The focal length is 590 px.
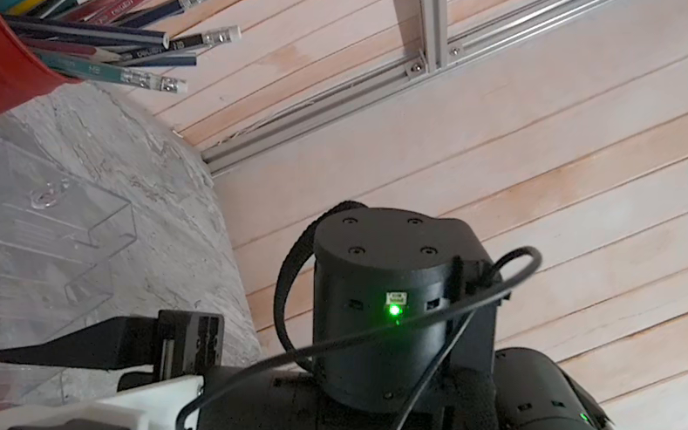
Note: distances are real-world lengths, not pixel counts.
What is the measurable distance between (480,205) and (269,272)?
334mm

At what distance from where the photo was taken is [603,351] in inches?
32.18

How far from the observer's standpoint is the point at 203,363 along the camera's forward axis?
0.267 m

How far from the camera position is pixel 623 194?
84.8cm

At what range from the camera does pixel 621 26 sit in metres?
0.882

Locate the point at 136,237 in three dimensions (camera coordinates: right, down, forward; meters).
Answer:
(-0.193, 0.021, 0.542)

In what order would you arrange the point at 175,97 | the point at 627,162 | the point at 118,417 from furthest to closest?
the point at 627,162, the point at 175,97, the point at 118,417

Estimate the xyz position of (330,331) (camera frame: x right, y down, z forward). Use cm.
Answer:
(-0.6, 4.3, 22.6)

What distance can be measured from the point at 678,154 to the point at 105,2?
0.805 metres

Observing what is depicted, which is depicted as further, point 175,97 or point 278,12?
point 175,97

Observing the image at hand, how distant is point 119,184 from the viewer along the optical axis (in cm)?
56.4

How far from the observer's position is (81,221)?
18.37 inches

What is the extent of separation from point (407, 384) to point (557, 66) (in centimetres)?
77.3

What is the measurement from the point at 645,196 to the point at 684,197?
5.1cm

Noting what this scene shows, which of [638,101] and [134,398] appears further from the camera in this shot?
[638,101]

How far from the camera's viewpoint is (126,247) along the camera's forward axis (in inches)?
20.97

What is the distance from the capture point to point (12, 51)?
0.260 m

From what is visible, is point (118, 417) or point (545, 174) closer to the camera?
point (118, 417)

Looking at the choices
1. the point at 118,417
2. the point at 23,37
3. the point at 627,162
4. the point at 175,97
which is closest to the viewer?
the point at 118,417

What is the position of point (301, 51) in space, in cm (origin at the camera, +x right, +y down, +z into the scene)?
(-5.8, -20.2, 78.6)

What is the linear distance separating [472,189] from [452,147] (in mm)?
67

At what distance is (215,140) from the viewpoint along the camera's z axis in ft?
2.959

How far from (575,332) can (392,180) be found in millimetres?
332
